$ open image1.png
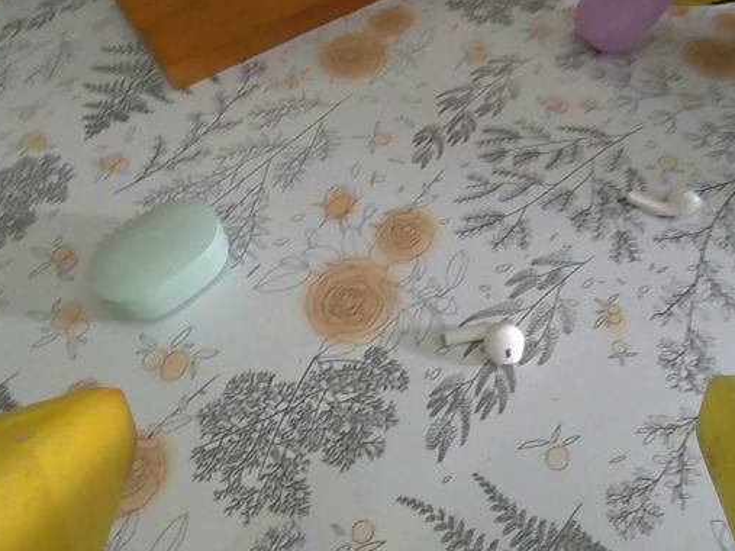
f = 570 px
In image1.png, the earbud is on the right.
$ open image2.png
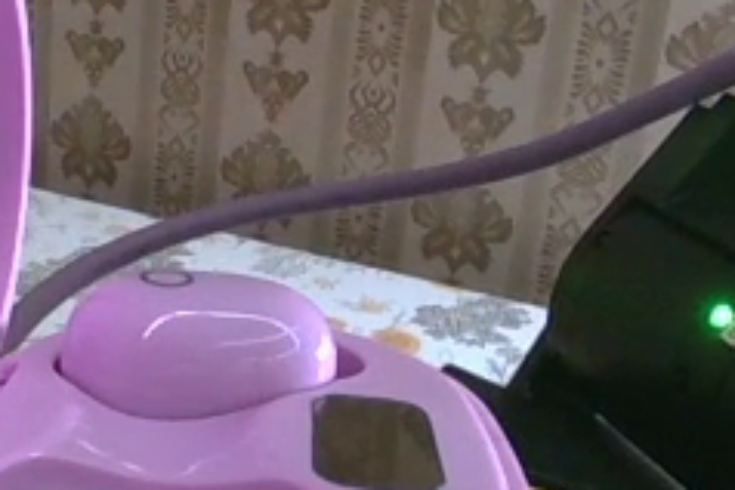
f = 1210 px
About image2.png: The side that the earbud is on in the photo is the left.
